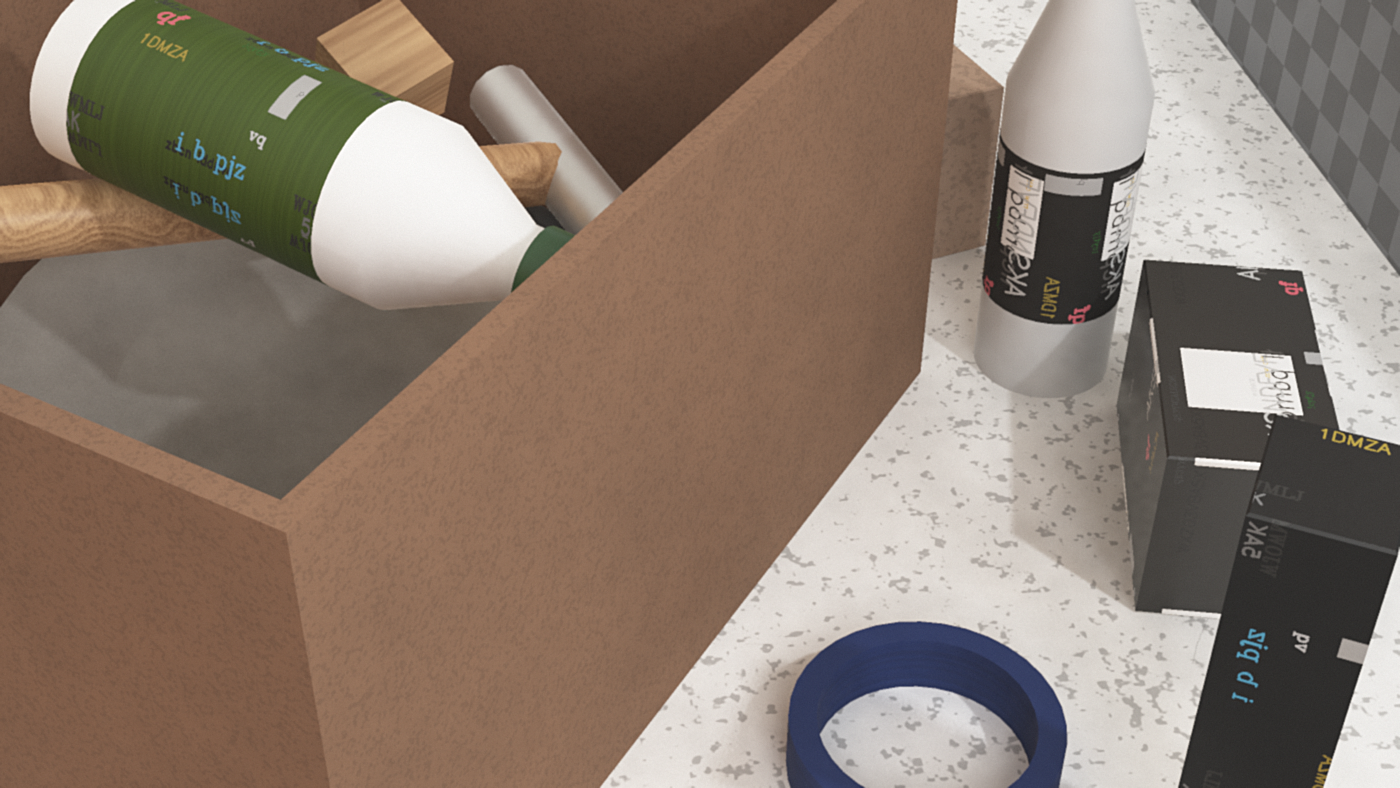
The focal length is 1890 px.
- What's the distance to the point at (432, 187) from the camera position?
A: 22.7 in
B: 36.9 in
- A
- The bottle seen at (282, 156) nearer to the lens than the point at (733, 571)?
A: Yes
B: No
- A
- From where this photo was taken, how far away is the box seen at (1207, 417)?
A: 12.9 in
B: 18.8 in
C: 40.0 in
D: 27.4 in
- D
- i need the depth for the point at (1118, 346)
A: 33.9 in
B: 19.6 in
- A
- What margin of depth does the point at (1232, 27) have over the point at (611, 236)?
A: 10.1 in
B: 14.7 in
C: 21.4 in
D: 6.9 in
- C
